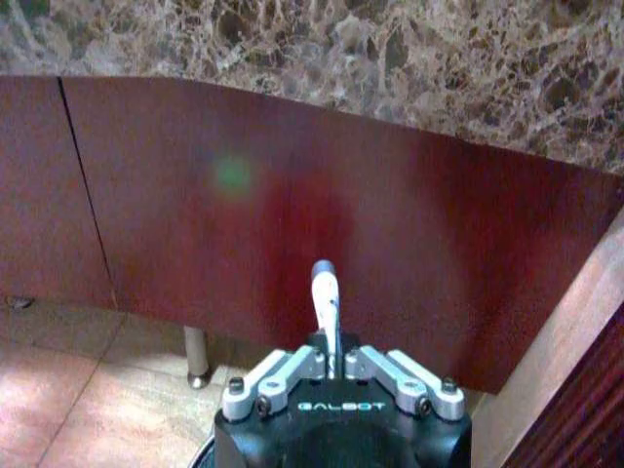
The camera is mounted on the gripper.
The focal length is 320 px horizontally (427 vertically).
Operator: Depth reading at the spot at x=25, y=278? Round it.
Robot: roughly 58 centimeters
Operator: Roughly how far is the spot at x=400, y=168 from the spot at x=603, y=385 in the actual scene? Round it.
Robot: roughly 38 centimeters
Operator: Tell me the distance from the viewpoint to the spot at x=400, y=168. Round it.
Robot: roughly 44 centimeters
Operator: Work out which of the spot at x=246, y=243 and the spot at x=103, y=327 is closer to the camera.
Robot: the spot at x=246, y=243
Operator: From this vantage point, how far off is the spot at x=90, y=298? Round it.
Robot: roughly 60 centimeters
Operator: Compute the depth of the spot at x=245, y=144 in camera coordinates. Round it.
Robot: roughly 44 centimeters
